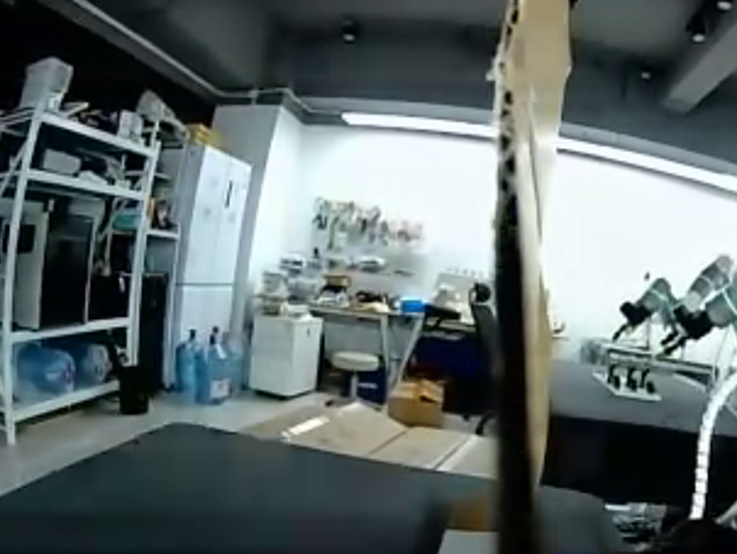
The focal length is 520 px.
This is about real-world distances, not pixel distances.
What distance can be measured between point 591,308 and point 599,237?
70.9 cm

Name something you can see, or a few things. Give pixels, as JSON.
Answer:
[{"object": "thin cardboard panel", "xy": [521, 298]}]

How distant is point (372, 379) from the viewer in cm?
416.6

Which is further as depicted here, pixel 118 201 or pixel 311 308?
pixel 311 308

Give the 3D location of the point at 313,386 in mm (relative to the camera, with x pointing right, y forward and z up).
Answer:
(-477, 4256, -889)

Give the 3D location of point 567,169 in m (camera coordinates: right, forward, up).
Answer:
(1.888, 4.781, 1.120)

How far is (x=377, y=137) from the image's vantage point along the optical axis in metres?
5.309

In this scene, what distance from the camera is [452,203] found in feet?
16.442

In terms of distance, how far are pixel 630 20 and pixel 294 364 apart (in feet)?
12.106

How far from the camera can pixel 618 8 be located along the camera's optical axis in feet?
10.452

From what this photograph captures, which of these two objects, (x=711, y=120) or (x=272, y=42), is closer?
(x=711, y=120)

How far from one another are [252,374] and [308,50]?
3.217 metres

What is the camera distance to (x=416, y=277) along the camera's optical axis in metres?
5.001

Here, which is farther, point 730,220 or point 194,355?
point 730,220

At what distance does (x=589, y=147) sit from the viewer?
4623 millimetres

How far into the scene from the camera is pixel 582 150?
15.341 feet

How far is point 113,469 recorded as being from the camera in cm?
55.9

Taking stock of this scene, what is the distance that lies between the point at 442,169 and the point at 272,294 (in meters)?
2.032
